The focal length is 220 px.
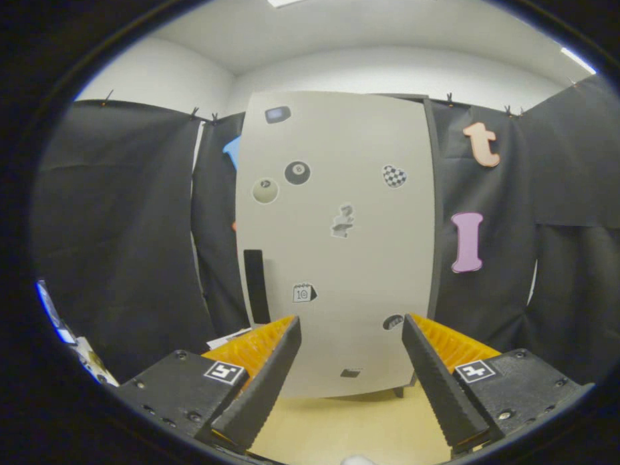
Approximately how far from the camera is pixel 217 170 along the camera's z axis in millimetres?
1068

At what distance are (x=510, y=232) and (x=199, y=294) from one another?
1580 millimetres

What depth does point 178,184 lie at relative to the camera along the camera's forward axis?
98.2 centimetres

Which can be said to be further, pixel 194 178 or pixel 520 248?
pixel 194 178

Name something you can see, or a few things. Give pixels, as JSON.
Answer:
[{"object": "pale wood floor", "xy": [347, 425]}, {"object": "black handle", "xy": [256, 286]}, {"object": "tall beige shoe cabinet", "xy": [340, 244]}]

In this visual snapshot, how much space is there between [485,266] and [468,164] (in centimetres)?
51.4

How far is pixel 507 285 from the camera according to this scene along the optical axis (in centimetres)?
65.4

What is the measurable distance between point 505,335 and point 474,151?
41.44 inches

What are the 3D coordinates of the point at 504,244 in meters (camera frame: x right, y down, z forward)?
(0.822, 0.050, 0.661)

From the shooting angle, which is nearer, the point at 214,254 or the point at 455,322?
the point at 455,322

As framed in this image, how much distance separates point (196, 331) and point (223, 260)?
50.8cm

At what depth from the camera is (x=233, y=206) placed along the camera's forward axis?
3.451 ft

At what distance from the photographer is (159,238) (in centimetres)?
88.1

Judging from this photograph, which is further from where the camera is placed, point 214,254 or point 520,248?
point 214,254

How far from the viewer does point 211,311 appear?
1104 millimetres

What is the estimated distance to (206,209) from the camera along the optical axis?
3.419ft

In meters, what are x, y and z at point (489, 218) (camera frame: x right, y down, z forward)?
(0.726, -0.077, 0.676)

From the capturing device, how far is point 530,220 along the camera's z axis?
23.40 inches
